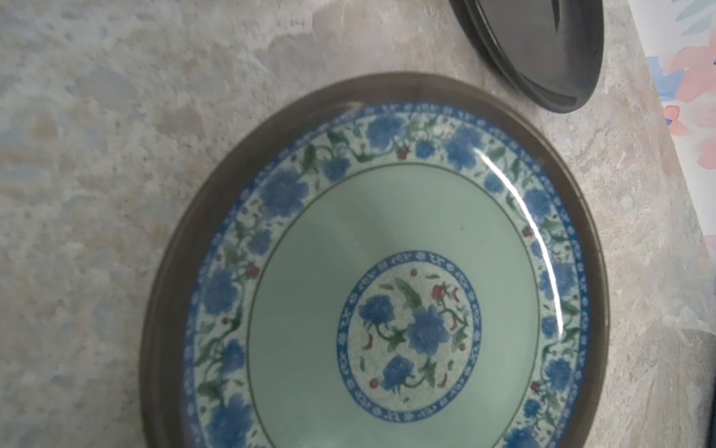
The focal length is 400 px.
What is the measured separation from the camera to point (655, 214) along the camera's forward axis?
1.103 feet

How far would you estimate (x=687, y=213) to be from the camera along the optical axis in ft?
1.299

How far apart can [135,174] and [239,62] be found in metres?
0.045

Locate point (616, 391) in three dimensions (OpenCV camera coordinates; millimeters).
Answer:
(179, 108, 252)

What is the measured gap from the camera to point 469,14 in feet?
0.603

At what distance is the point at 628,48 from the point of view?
13.22 inches

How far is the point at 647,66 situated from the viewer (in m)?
0.362

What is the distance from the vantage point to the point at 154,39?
0.113 m

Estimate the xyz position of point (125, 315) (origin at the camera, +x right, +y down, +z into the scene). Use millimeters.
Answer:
(-56, 21, 99)

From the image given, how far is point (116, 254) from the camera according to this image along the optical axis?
0.327ft

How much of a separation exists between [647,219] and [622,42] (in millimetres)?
138

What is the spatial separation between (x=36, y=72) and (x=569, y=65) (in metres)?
0.246

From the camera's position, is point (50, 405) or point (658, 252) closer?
point (50, 405)

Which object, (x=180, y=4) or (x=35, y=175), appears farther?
(x=180, y=4)

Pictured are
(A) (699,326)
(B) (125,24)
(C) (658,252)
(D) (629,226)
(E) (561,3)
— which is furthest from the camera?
(A) (699,326)

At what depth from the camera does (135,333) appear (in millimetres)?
99

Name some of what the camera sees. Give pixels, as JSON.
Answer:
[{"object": "teal plate", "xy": [390, 331]}]
